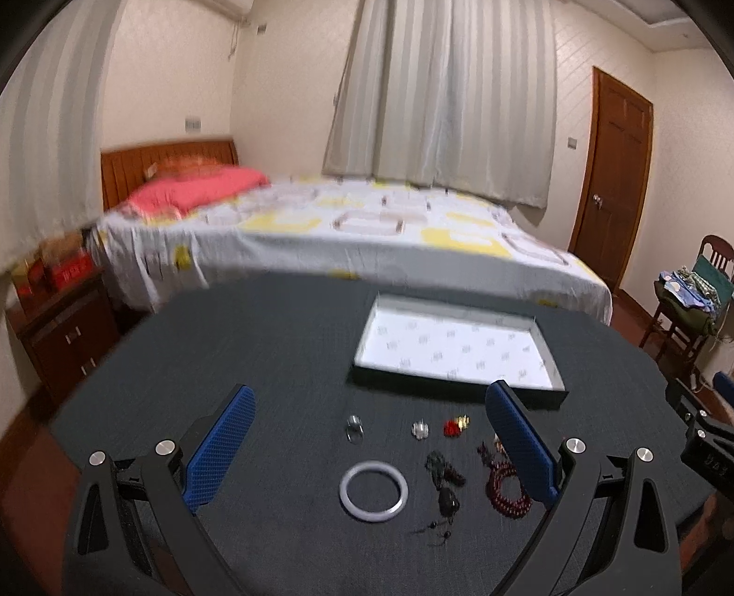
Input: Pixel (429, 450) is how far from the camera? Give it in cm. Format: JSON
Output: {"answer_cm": 29.1}
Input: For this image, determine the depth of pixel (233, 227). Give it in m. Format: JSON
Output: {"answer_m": 0.813}
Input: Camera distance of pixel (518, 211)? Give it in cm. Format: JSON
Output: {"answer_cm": 190.4}
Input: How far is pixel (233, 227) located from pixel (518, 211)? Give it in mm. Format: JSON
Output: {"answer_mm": 1971}
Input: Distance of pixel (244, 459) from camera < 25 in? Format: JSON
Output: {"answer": true}
